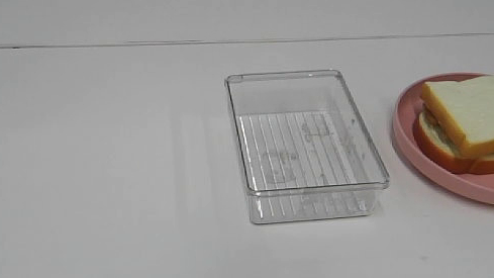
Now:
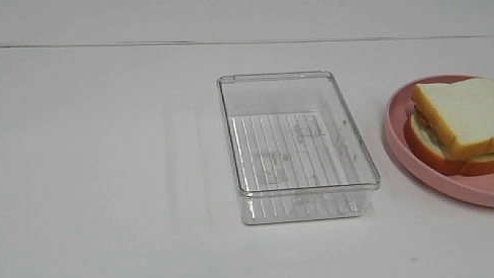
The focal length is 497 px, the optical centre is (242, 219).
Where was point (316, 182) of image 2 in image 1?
[324, 181]
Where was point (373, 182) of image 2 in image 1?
[381, 181]
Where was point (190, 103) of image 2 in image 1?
[198, 103]
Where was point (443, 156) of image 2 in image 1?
[453, 154]
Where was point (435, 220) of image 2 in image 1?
[445, 219]
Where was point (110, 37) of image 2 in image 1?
[118, 37]
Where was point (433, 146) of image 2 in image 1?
[443, 144]
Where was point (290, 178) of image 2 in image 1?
[298, 177]
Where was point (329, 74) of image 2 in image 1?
[338, 72]
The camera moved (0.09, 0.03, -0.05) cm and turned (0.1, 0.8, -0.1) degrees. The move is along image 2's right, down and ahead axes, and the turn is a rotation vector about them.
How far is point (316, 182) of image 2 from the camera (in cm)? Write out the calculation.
Match in image 1: (324, 181)
Lens distortion: small
Without the rotation = (324, 181) rotated by (-0.1, -0.8, 0.1) degrees = (317, 182)
Shift in x = 317 − 316 = 1 px, too small to triangulate
Depth ≈ 52.4 cm
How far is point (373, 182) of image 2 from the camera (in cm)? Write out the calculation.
Match in image 1: (381, 181)
Lens distortion: small
Without the rotation = (381, 181) rotated by (-0.1, -0.8, 0.1) degrees = (374, 182)
Shift in x = 374 − 373 = 1 px, too small to triangulate
Depth ≈ 46.5 cm
